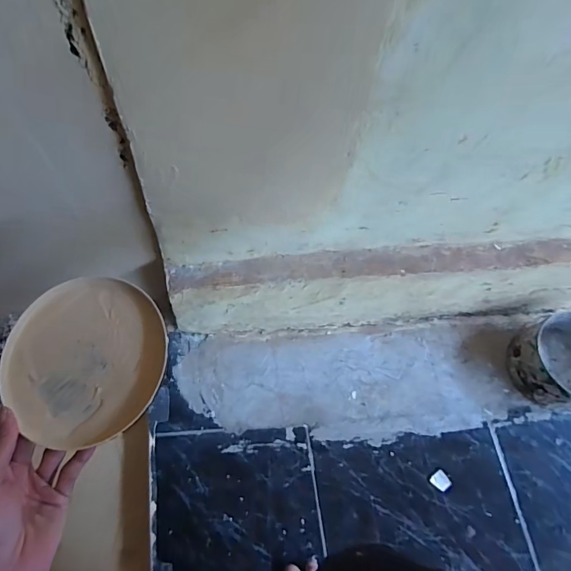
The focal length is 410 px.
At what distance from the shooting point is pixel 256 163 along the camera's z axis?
420 mm

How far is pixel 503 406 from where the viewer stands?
74.4 cm

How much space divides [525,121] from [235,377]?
0.533 meters

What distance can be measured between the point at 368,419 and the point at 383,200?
0.371m

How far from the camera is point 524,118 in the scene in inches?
17.04

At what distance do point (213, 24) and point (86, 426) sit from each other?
0.329 meters

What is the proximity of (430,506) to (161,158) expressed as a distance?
0.630 m

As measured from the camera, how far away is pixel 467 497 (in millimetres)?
678

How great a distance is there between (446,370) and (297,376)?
0.257 m

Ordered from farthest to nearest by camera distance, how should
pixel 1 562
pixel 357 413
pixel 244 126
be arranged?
pixel 357 413
pixel 244 126
pixel 1 562

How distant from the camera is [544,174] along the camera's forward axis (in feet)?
1.728

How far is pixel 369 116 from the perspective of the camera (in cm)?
39.8

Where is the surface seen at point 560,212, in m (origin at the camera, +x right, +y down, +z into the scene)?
(0.367, -0.101, 0.615)

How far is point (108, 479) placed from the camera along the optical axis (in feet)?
1.871

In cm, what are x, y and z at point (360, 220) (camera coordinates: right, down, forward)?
(9.5, -8.7, 56.6)

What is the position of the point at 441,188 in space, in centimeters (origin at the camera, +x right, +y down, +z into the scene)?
(18.3, -11.8, 52.6)

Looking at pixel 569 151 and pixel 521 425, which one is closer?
pixel 569 151

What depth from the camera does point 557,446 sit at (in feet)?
2.392

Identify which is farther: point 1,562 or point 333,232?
point 333,232

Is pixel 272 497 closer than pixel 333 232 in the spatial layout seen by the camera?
No

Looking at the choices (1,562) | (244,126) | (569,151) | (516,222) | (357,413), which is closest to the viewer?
(1,562)

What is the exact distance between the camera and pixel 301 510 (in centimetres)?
64.2

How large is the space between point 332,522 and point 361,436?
0.133 meters
